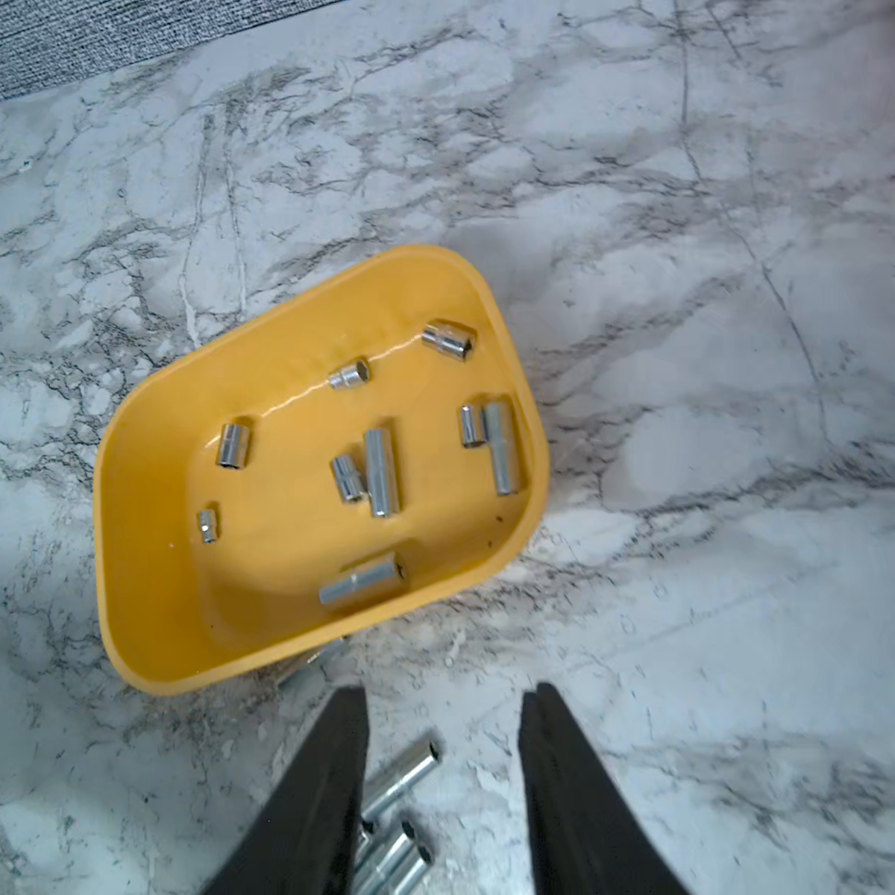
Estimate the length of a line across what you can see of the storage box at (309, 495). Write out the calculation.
Actual size ≈ 16.7 cm
Edge pixels: (243, 325), (362, 629)
Size in pixels = √((362 - 243)² + (629 - 325)²) = 326 px
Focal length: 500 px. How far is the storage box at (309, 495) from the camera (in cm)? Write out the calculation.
Depth = focal length × actual size / size in pixels = 500 × 16.7 / 326 = 25.6 cm
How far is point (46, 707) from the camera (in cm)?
33.7
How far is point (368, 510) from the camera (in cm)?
29.9
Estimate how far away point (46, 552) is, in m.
0.373
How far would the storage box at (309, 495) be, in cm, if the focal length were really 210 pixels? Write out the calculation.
Depth = focal length × actual size / size in pixels = 210 × 16.7 / 326 = 10.8 cm
